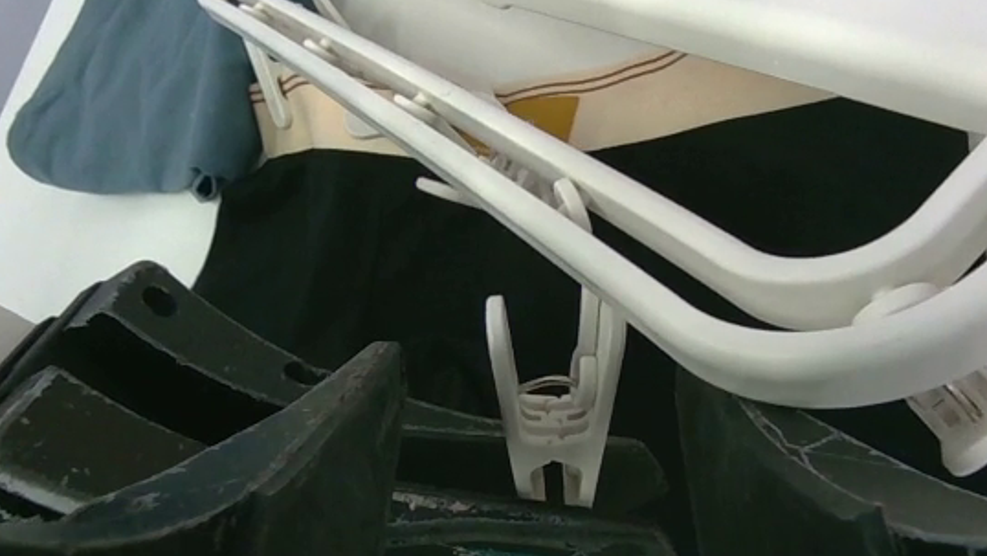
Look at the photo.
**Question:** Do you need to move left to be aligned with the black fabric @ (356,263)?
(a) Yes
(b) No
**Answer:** a

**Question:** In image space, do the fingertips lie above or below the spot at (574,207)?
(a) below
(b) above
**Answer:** a

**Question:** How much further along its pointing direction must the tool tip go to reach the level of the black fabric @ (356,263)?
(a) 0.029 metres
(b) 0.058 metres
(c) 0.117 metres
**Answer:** c

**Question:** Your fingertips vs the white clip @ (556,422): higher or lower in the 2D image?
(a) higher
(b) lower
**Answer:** a

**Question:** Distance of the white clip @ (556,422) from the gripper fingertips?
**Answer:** 0.014 metres

